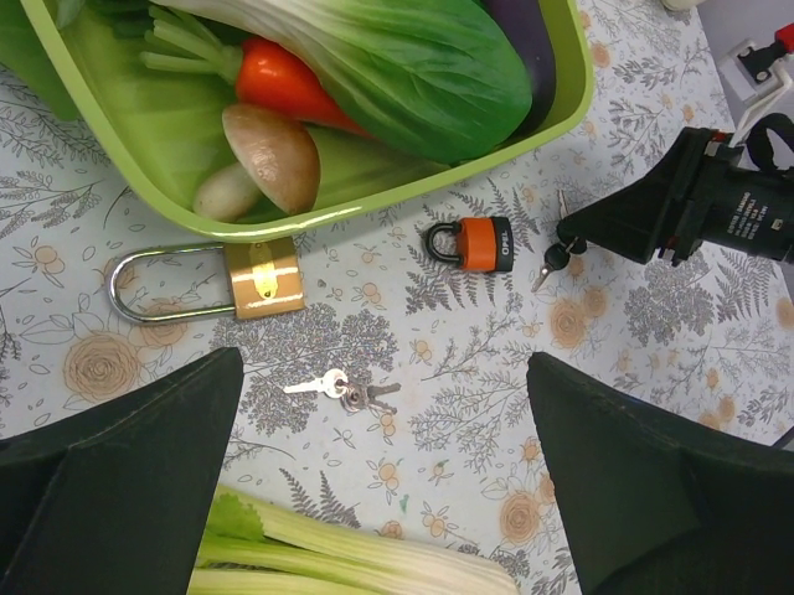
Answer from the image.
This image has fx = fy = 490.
In the horizontal range covered by the small orange-red padlock located at (486, 251) and the key located at (331, 383), is the small orange-red padlock located at (486, 251) at the left or right end? -> right
Pushing the small orange-red padlock located at (486, 251) over toward the key located at (331, 383): left or right, camera view? -> left
